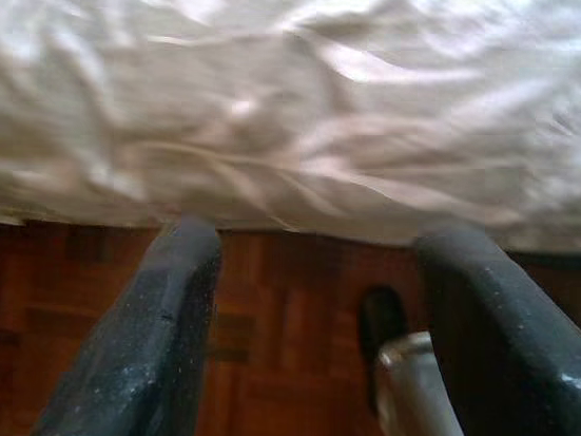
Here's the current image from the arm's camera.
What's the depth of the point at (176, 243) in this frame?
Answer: 8.5 cm
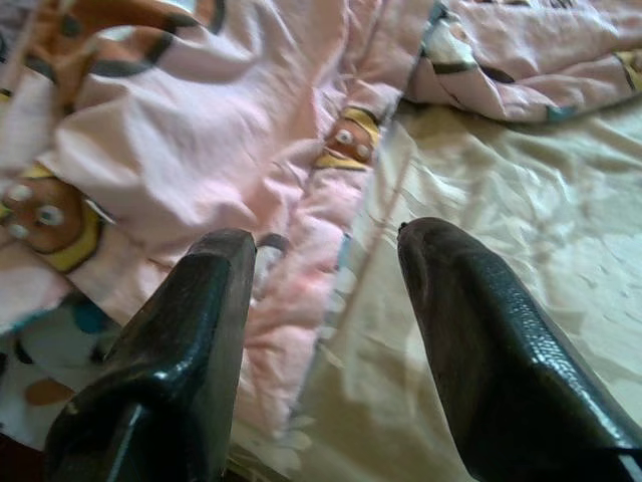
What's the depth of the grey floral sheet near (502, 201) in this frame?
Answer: 31.5 cm
